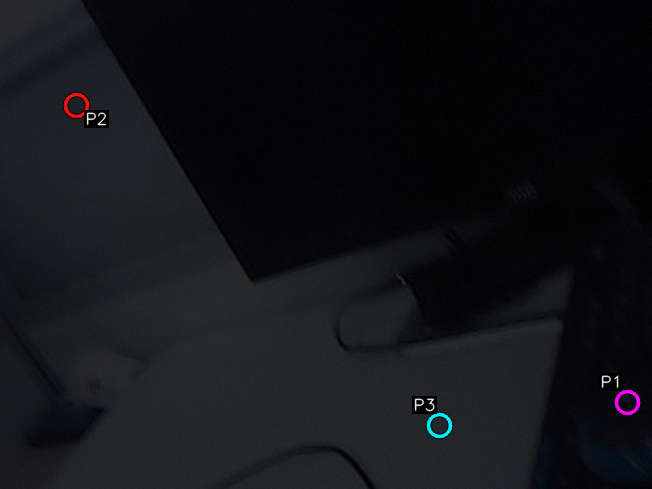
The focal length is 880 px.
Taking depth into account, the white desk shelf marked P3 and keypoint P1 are nineteen centimetres apart.
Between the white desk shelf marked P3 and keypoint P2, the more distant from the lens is keypoint P2.
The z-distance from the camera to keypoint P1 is forty-six centimetres.
